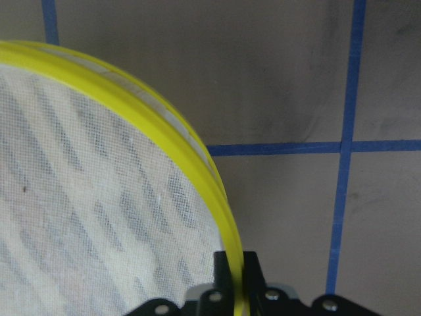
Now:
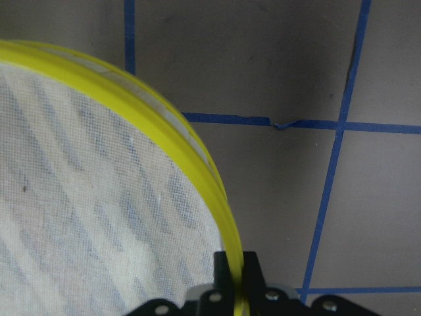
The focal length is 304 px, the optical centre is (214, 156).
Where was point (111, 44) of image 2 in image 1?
[333, 66]
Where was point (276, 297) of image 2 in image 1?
on the gripper
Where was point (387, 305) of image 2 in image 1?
out of view
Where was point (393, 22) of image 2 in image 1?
out of view
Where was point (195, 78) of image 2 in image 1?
out of view
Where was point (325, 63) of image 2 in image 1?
out of view
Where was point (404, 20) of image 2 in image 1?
out of view
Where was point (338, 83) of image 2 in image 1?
out of view
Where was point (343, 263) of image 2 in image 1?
out of view
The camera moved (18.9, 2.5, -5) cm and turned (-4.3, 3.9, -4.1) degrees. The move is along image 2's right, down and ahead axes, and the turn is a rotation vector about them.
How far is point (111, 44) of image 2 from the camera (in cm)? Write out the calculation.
Same point in image 1: (333, 66)
Lens distortion: small
Without the rotation = (333, 66) rotated by (4.3, -3.9, 4.1) degrees = (319, 51)
Parallax in x = 319 - 111 = 208 px
Pixels from centre = 319 - 214 = 105 px
Depth = (focal length * move right - pixels from centre * move ahead) / parallax = (304 * 18.9 - 105 * (-5)) / 208 = (5745.6 - (-525)) / 208 = 6270.6 / 208 = 30.1 cm
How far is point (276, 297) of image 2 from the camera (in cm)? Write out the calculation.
Same point in image 1: it moves with the camera, so can't triangulate
Depth by eye ≈ 11.1 cm
